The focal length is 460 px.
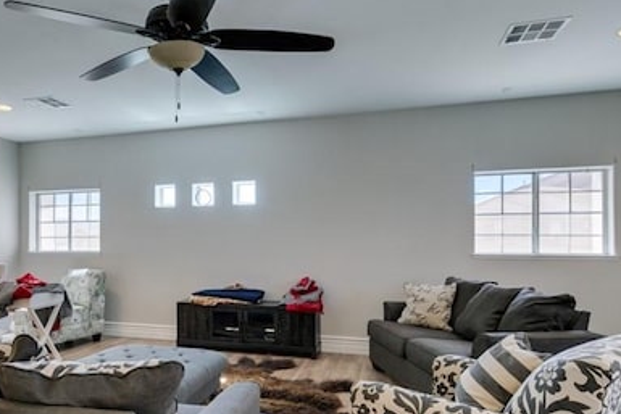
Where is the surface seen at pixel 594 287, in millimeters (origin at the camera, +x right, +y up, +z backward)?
(2676, -802, -4946)

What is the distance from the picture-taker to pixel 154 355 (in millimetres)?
2781

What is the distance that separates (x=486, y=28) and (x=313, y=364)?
127 inches

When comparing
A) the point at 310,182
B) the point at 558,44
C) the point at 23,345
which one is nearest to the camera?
the point at 23,345

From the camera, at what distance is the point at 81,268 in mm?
5823

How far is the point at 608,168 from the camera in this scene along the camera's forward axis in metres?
5.06

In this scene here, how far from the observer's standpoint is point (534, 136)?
16.8ft

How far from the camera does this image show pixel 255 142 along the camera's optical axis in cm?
559

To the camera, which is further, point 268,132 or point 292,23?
point 268,132

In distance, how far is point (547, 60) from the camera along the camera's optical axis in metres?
4.11

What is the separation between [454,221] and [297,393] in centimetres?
257

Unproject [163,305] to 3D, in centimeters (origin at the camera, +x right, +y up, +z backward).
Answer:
(-188, -126, -561)

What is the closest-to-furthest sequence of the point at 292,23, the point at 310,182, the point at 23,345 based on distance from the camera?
the point at 23,345 → the point at 292,23 → the point at 310,182

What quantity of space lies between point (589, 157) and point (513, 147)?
0.65m

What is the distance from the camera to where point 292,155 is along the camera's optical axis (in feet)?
18.0

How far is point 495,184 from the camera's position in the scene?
17.2 feet

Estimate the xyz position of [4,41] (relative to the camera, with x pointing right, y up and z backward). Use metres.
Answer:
(-2.18, 1.18, -3.04)

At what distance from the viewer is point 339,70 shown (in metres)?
4.02

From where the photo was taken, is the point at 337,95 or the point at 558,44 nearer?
the point at 558,44

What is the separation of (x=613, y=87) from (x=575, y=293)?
1.98m

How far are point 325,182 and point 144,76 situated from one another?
7.79ft

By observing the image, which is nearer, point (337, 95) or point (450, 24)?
point (450, 24)

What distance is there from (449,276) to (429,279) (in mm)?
192
